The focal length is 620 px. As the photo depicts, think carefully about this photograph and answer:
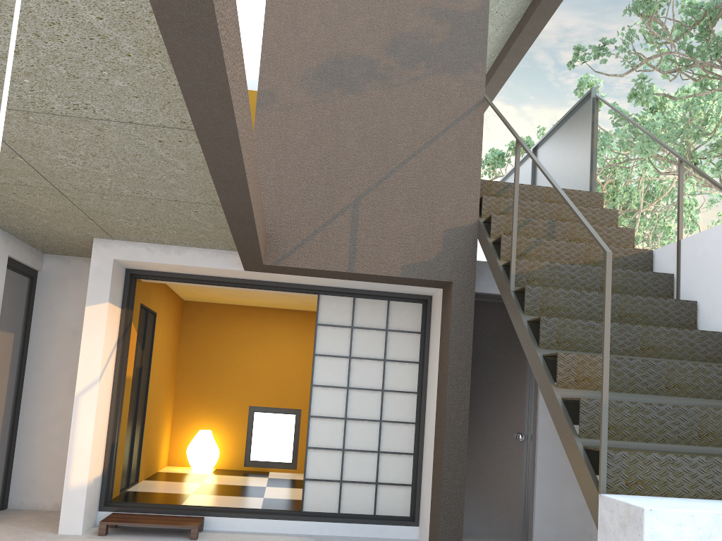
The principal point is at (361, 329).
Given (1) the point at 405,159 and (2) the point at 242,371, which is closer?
(1) the point at 405,159

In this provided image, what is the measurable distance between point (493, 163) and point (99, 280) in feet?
26.7

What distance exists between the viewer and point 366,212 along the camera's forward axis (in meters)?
4.66

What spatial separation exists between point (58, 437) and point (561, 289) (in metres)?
4.26

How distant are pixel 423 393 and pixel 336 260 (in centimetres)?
143

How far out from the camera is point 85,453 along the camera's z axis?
4552mm

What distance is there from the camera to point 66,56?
207 centimetres

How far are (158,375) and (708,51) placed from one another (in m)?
6.24

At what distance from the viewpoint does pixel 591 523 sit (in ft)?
16.2

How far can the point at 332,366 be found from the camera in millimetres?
5297

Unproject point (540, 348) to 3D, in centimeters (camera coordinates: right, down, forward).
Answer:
(100, 11, 345)

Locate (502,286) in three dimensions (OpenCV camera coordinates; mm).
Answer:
(928, -282, 4085)

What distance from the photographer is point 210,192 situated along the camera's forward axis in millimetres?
3418

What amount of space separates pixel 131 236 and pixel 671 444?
3754 millimetres

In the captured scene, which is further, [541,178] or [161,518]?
[541,178]

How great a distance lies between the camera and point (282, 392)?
789cm

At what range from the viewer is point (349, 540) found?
4914 millimetres

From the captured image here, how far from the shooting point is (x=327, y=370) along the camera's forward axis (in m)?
5.29

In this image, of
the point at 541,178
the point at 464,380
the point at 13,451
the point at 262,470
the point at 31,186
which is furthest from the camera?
the point at 262,470

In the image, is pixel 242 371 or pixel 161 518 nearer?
pixel 161 518

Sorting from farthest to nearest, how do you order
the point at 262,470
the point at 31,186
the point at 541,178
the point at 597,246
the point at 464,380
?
1. the point at 262,470
2. the point at 541,178
3. the point at 464,380
4. the point at 597,246
5. the point at 31,186

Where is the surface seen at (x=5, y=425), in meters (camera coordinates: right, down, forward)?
(-2.91, 0.79, 5.10)

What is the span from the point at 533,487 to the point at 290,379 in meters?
3.78
